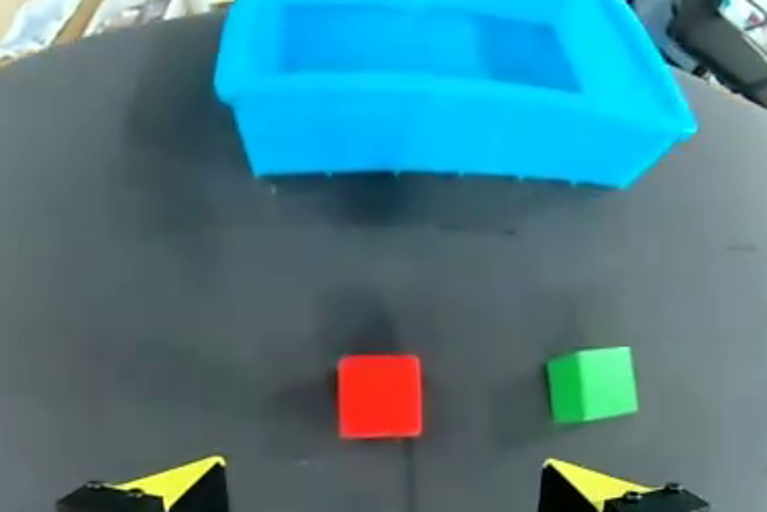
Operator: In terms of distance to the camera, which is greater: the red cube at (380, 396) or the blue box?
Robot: the blue box
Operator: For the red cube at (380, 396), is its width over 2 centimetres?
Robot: yep
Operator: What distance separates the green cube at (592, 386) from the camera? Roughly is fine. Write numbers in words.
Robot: seventeen centimetres
